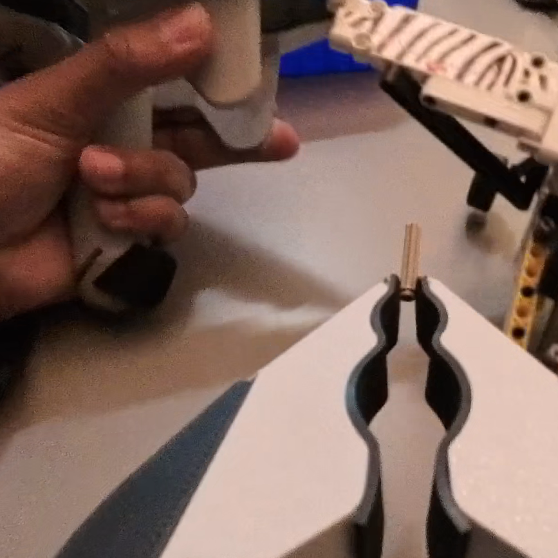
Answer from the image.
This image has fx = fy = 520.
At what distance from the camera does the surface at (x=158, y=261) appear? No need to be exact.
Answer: approx. 23cm
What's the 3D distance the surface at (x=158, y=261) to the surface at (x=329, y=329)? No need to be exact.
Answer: approx. 13cm
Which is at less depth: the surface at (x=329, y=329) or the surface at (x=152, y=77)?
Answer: the surface at (x=329, y=329)
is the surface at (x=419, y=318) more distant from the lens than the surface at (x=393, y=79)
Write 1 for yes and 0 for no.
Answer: 0
